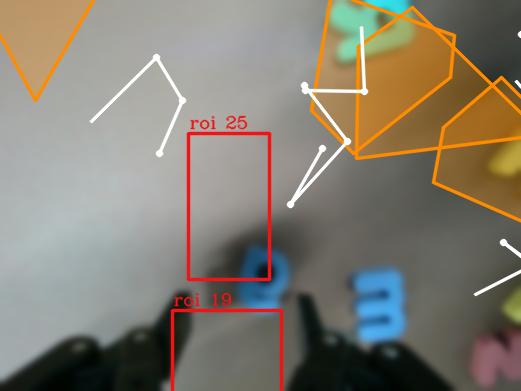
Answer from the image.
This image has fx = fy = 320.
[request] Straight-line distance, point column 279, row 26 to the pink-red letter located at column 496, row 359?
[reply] 20.0cm or so.
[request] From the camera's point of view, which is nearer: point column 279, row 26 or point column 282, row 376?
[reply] That's point column 279, row 26.
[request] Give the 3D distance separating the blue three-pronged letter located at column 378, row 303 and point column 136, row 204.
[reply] Close to 13.4cm.
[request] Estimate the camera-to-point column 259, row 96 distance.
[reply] Maybe 15.3cm.
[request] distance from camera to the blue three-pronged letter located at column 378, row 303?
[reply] Approximately 16.0cm.
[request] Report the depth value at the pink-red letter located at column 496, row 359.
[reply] Its depth is about 16.2cm.
